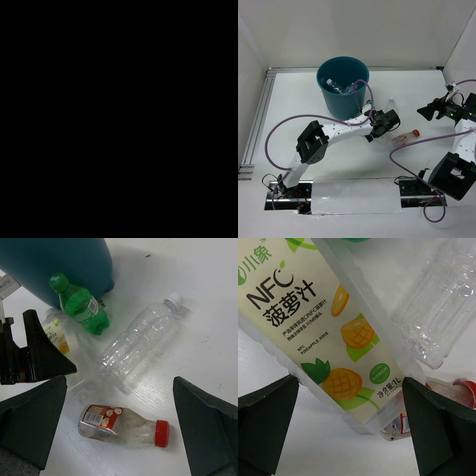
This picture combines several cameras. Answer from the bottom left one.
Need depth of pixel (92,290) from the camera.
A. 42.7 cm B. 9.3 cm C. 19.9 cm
A. 42.7 cm

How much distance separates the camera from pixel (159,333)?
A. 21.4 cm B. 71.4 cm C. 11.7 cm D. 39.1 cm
D. 39.1 cm

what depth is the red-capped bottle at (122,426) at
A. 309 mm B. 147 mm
A. 309 mm

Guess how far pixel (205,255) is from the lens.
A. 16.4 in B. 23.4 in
A. 16.4 in

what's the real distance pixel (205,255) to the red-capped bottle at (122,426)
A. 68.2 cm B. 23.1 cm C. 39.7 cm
C. 39.7 cm

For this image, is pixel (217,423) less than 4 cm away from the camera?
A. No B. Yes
A. No

